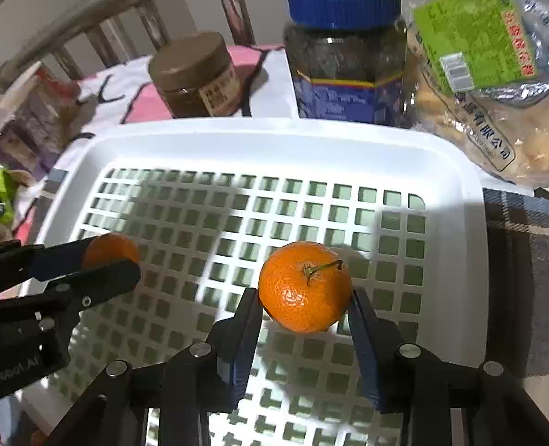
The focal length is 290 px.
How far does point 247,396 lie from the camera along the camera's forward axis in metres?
0.131

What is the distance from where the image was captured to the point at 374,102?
147mm

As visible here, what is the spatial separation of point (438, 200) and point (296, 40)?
12.5 cm

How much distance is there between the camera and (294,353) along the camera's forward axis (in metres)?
0.137

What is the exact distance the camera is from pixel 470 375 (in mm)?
59

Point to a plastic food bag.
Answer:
(504, 80)

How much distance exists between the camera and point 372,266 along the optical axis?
0.148 m

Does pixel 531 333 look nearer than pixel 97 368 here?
Yes

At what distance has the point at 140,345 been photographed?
0.155m

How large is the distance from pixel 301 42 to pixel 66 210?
0.751ft

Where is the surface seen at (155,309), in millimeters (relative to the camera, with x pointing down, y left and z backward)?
(54, 76, -164)

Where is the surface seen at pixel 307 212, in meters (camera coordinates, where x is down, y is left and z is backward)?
(-0.006, -0.020, -0.171)

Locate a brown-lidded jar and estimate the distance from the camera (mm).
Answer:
(194, 75), 198 mm

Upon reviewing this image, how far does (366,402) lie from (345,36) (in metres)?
0.184

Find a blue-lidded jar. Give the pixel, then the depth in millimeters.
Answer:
(345, 47), 122 millimeters

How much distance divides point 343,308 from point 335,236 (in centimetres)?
6.0

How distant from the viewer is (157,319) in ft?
0.528

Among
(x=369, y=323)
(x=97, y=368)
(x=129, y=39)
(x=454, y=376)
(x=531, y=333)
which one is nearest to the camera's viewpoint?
(x=454, y=376)

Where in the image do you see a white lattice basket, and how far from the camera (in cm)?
(257, 135), 17.6 cm

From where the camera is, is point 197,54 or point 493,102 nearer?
point 493,102

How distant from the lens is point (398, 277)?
0.142 metres
